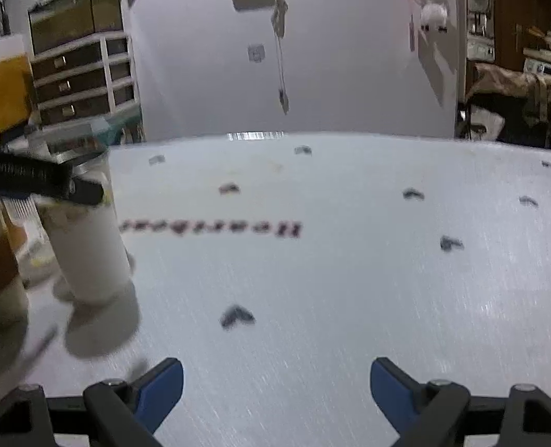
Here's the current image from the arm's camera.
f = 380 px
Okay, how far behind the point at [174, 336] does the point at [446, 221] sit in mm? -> 117
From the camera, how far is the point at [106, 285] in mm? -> 307
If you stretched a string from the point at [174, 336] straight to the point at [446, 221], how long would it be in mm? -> 300
